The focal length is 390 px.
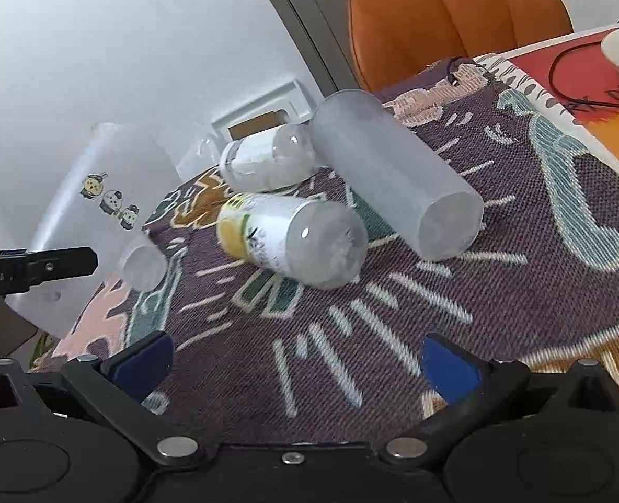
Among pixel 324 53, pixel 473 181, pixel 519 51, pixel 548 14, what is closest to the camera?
pixel 473 181

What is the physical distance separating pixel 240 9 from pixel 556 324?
5.642 ft

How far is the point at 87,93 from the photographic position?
1.64 metres

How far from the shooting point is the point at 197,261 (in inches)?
16.41

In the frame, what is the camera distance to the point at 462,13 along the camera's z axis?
2.149 feet

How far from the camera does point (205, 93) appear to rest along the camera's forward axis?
1.69m

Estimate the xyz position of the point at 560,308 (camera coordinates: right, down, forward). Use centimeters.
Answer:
(14.3, 3.3, 18.7)

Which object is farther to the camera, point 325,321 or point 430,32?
point 430,32

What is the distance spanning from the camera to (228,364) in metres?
0.29

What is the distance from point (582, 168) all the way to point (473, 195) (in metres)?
0.10

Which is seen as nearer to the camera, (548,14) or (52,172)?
(548,14)

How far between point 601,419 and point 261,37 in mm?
1787

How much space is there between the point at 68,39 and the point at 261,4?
38.41 inches

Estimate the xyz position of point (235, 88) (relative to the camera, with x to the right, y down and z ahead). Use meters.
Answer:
(-0.339, -0.755, 1.680)

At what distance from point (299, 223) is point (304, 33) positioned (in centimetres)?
154.9

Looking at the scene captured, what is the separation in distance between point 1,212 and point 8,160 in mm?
460

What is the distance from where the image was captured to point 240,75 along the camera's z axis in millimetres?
1642

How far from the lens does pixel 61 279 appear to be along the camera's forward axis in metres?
0.21

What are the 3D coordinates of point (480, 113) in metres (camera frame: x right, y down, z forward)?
(0.182, -0.144, 0.366)

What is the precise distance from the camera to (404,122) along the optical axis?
42.9 cm

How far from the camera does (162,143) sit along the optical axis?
1.84 m

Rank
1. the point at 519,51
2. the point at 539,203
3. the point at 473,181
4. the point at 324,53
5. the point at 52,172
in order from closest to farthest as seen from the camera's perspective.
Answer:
the point at 539,203, the point at 473,181, the point at 519,51, the point at 324,53, the point at 52,172
